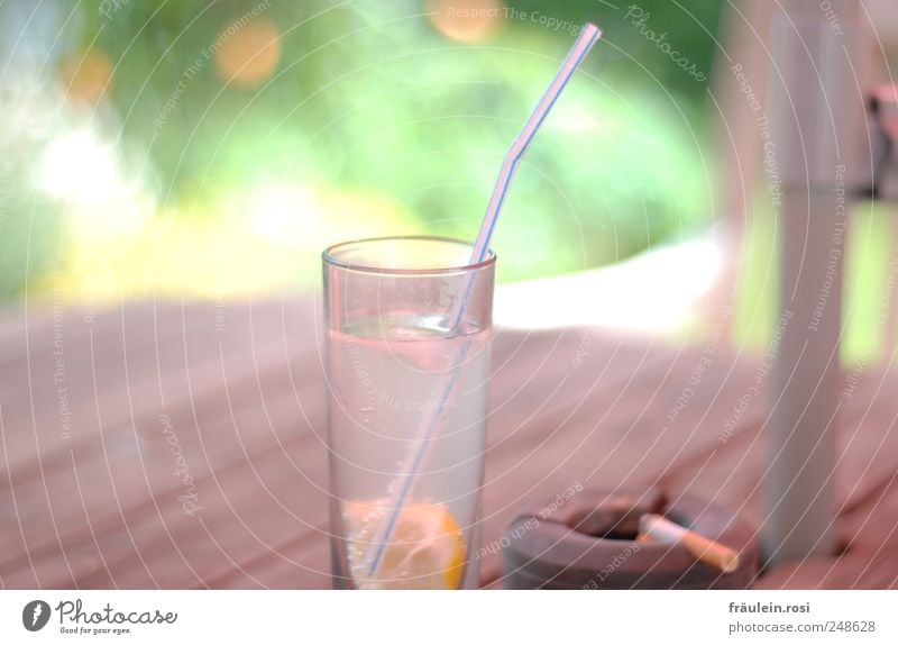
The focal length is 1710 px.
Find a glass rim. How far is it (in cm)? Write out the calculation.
Location: (400, 271)
Edge pixels: (321, 255), (494, 257)
Size in the image = √((494 - 321)² + (257 - 255)²) = 173 px
Physical size ≈ 6.5 cm
Distance = focal length · physical size / size in the image = 1710 · 6.5 / 173 = 64.2 cm
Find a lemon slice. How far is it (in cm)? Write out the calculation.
Location: (406, 546)
Edge pixels: (347, 535), (464, 557)
Size in the image = √((464 - 347)² + (557 - 535)²) = 119 px
Physical size ≈ 4.7 cm
Distance = focal length · physical size / size in the image = 1710 · 4.7 / 119 = 67.5 cm
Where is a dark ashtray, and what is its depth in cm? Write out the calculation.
Location: (615, 545)
Edge pixels: (503, 545), (757, 545)
Size in the image = 757 - 503 = 254 px
Physical size ≈ 9.9 cm
Distance = focal length · physical size / size in the image = 1710 · 9.9 / 254 = 66.6 cm
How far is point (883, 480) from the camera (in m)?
0.746
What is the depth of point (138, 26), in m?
0.770
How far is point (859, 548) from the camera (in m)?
0.710
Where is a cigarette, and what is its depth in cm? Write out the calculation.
Location: (689, 542)
Edge pixels: (639, 519), (738, 564)
Size in the image = √((738 - 639)² + (564 - 519)²) = 109 px
Physical size ≈ 4.2 cm
Distance = focal length · physical size / size in the image = 1710 · 4.2 / 109 = 65.9 cm
